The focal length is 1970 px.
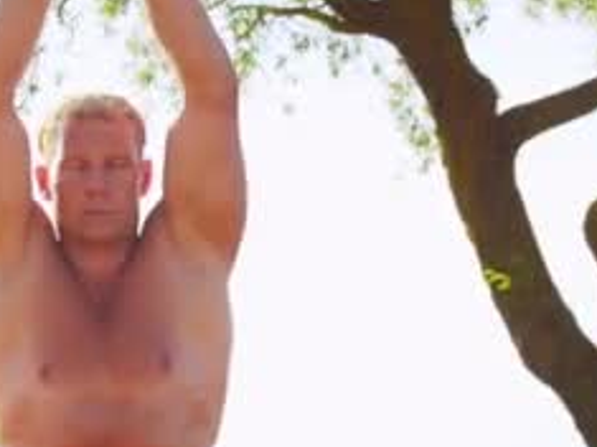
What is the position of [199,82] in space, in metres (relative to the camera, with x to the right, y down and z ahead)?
(-0.24, -0.34, 4.82)

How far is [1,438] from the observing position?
188 inches

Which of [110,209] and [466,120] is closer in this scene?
[110,209]

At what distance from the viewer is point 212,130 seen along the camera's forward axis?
4.81 meters

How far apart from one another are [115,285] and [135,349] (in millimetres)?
189

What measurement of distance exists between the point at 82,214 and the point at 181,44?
48 centimetres

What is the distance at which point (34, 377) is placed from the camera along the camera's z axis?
15.4 feet

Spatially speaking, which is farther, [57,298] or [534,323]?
[534,323]

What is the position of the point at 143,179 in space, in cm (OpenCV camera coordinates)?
(-39, -11, 494)

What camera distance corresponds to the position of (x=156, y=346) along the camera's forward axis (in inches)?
187

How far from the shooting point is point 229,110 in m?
4.83

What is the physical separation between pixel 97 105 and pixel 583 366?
11693 millimetres

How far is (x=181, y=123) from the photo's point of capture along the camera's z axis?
484cm

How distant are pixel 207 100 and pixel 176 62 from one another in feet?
0.47

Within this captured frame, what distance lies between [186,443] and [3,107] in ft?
3.05

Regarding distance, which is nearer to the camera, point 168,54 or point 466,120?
point 168,54

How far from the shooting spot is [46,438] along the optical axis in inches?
185

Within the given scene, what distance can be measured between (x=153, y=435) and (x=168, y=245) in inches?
18.6

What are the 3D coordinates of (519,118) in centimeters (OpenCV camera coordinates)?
(183, -87, 1648)

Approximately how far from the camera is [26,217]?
4.79 metres

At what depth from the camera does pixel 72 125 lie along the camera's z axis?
4.79m
